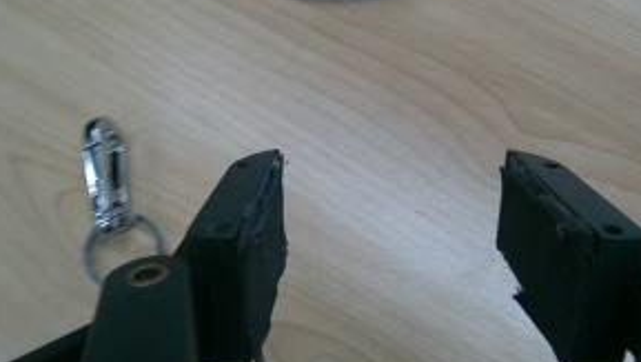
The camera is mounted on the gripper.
Prompt: How far is the surface at (531, 227) from where the picture was taken?
1) 13.6 centimeters
2) 8.4 centimeters
3) 5.3 centimeters
Response: 2

Prompt: What's the depth of the surface at (548, 269) in this frame?
1) 7.9 centimeters
2) 5.5 centimeters
3) 3.9 centimeters
4) 2.8 centimeters
Response: 1

Prompt: Estimate depth: the surface at (540, 152).
1) 19.2 centimeters
2) 32.4 centimeters
3) 54.8 centimeters
Response: 1

Prompt: distance camera the surface at (214, 118)
1) 20.8 centimeters
2) 11.5 centimeters
Response: 1

